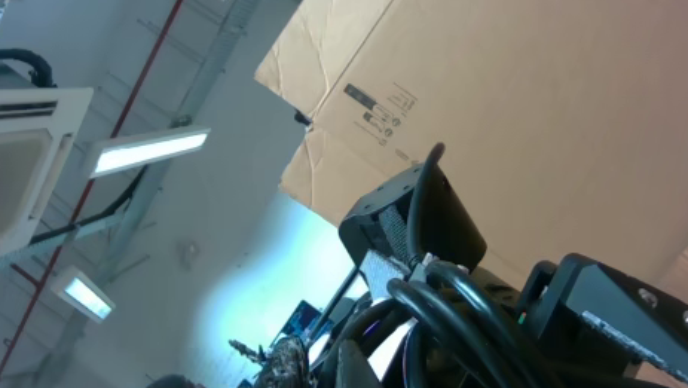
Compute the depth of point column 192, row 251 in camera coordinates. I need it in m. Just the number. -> 4.0
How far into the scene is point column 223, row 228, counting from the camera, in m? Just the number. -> 3.9
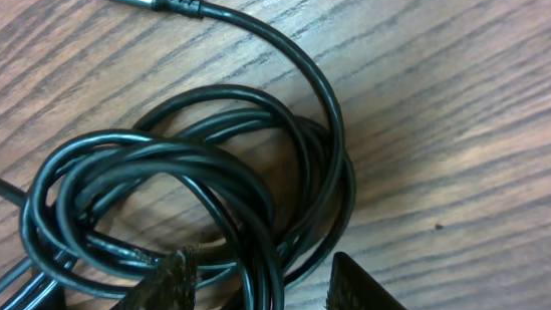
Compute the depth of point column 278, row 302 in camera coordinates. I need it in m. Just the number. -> 0.1
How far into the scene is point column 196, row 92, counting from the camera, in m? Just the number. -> 0.1
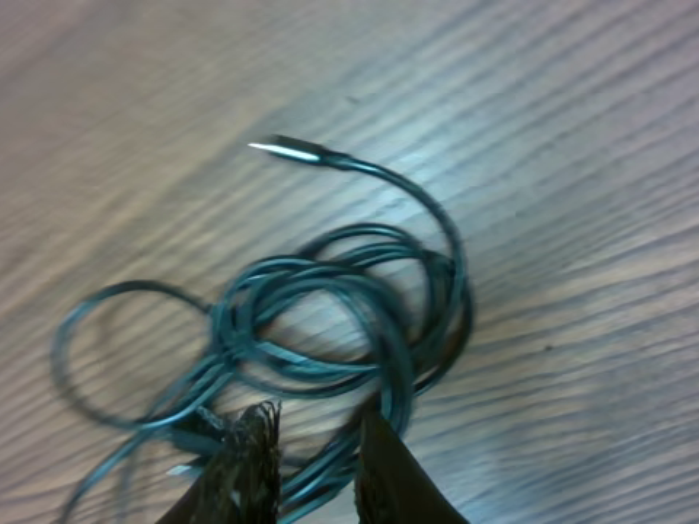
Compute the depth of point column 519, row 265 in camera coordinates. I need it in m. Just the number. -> 0.2
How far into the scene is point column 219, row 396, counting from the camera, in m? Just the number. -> 0.2
